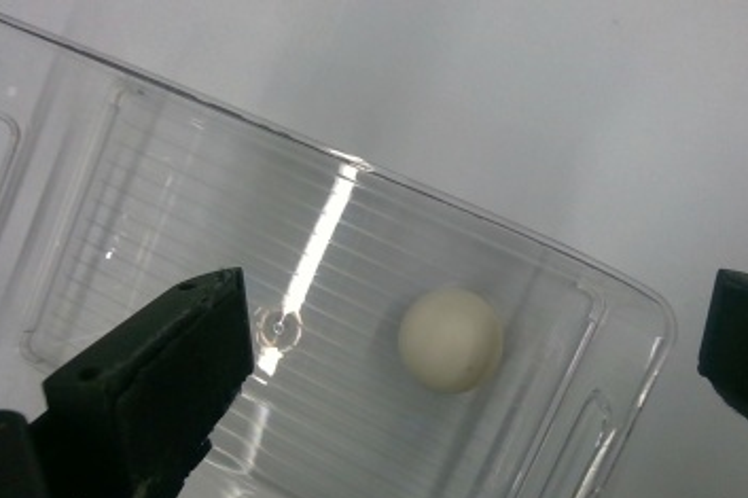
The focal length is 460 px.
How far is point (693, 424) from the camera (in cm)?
19.9
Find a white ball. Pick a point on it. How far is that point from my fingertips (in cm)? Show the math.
Where the fingertips would meet: at (473, 285), depth ≈ 11.4 cm
White ball: at (452, 333), depth ≈ 20.2 cm
Ahead = object depth - fingertip depth = 20.2 - 11.4 = 8.8 cm
Right of the fingertips ≈ -0.2 cm
Down from the fingertips ≈ 2.7 cm
Distance = √(ahead² + right² + down²) = √(8.8² + (-0.2)² + 2.7²) = 9.2 cm
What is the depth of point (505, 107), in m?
0.206
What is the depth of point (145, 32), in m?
0.233
